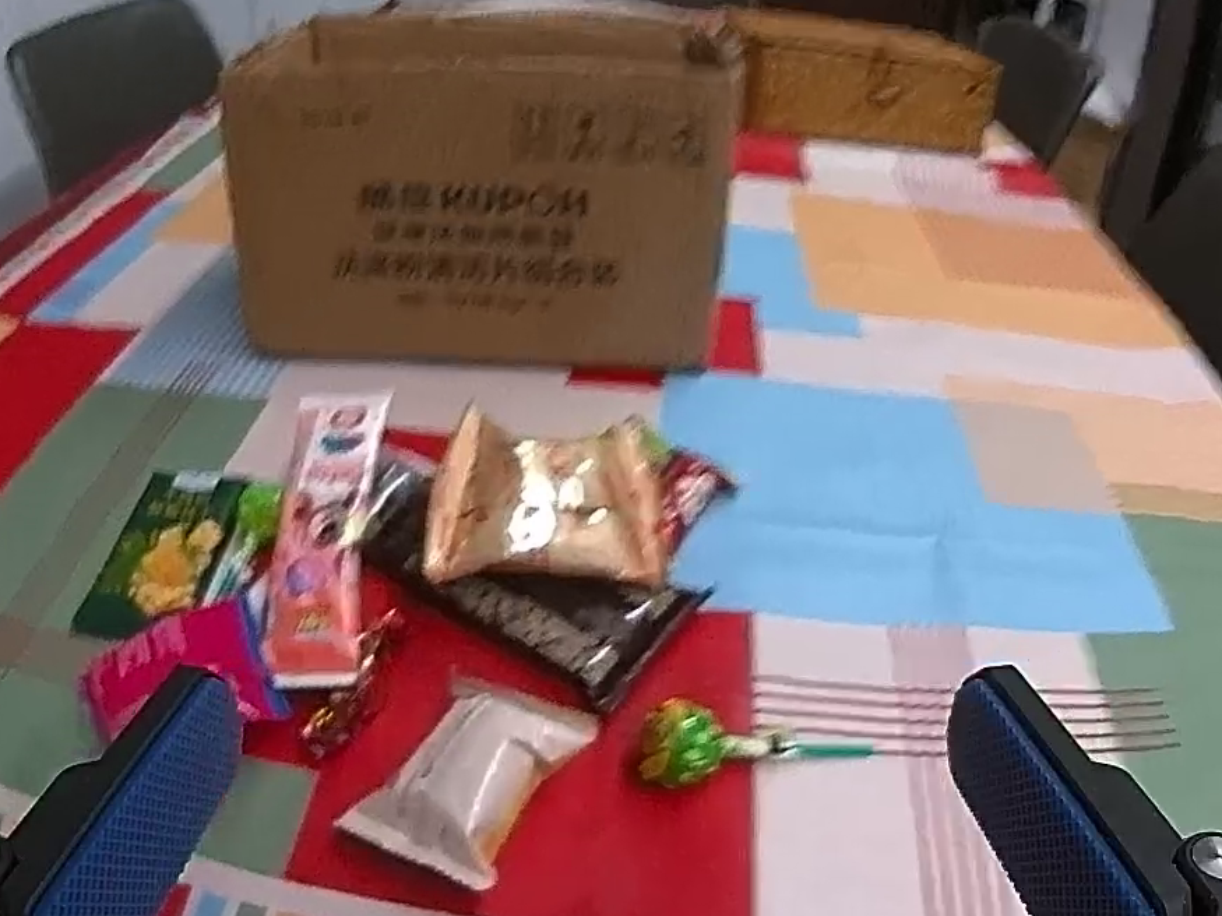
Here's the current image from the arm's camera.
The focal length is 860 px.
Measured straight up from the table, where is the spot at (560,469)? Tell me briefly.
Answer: Its height is 50mm.
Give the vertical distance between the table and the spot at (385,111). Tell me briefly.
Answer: It's 131mm up.
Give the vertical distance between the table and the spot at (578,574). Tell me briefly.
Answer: It's 26mm up.
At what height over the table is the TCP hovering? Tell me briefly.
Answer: The drop is 130mm.
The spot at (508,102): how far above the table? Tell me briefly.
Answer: It's 135mm up.
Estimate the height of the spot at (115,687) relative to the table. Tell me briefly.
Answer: Its height is 28mm.
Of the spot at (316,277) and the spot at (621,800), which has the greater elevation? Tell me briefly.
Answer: It's the spot at (316,277).
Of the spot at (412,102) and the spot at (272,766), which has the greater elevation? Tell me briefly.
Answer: It's the spot at (412,102).
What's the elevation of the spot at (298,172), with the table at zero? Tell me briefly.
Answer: It's 103mm up.
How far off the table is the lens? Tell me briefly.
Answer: The camera is at 237mm.
